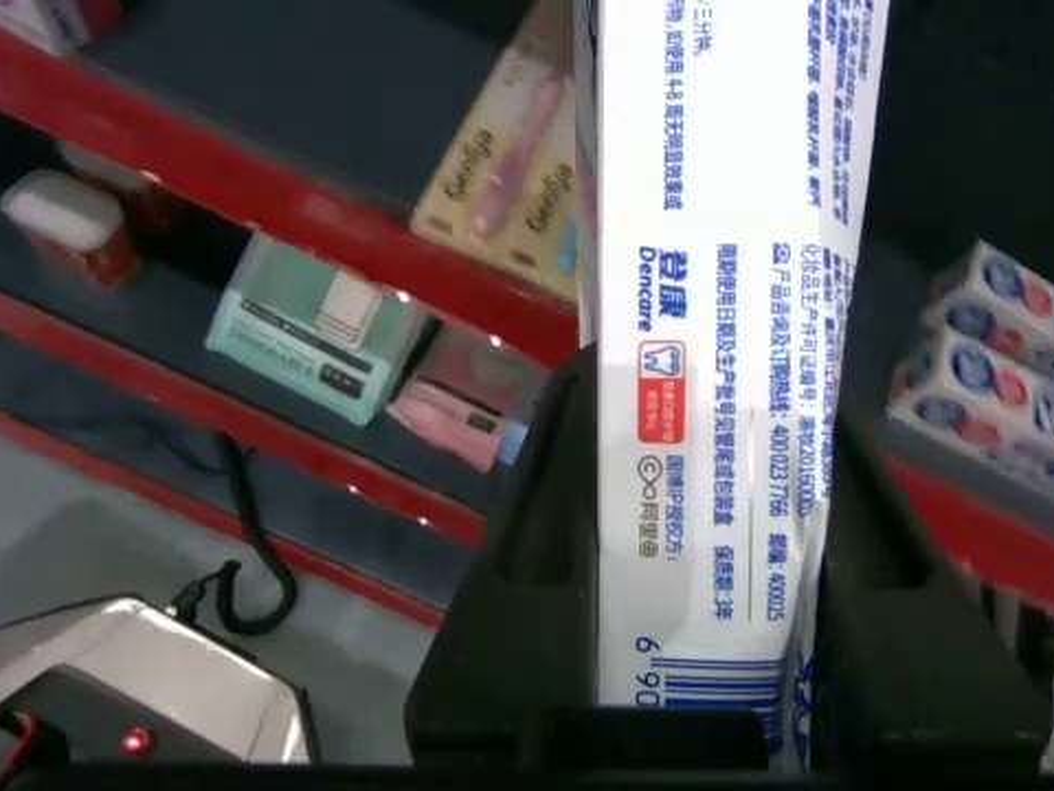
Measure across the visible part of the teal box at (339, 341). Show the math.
True size ≈ 18.0 cm
Endpoints: (226, 288), (401, 371)
Size in the image = sqrt((401 - 226)^2 + (371 - 288)^2) = 194 px
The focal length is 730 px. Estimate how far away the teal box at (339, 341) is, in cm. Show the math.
Depth = focal length * true size / size in the image = 730 * 18.0 / 194 = 67.7 cm
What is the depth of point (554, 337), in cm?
36.2
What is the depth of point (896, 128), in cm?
48.7
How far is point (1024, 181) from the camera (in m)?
0.493
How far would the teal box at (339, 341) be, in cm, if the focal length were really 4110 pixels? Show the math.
Depth = focal length * true size / size in the image = 4110 * 18.0 / 194 = 381.3 cm
